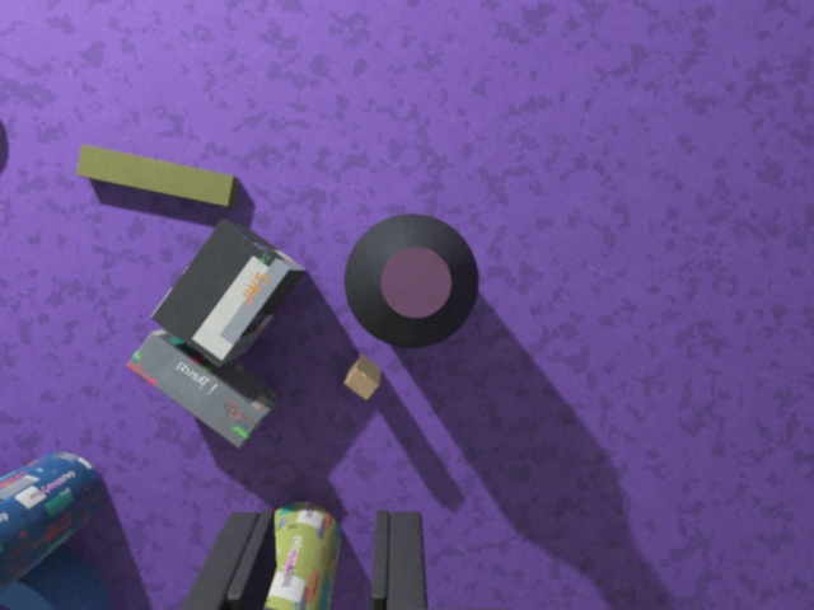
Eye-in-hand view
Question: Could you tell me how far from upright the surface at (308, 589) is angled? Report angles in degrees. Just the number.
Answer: 0

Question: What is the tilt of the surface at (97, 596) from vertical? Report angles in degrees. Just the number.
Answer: 0

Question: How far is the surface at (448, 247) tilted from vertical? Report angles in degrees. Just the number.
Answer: 36

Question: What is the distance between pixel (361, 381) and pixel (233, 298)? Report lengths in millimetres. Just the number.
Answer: 86

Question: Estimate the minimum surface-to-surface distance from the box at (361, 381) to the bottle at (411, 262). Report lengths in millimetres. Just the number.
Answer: 24

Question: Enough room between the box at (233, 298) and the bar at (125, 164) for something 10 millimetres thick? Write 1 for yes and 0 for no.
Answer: 1

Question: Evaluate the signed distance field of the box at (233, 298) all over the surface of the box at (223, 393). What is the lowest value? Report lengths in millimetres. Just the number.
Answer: 9

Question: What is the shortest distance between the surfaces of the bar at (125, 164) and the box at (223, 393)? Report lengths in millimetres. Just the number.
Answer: 81

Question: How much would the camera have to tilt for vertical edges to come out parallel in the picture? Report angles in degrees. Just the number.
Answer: 86

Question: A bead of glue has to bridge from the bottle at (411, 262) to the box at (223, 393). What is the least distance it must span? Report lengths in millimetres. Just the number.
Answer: 80

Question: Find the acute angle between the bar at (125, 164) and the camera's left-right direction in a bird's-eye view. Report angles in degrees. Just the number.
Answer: 12

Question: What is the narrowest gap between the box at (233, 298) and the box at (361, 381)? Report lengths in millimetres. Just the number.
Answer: 62

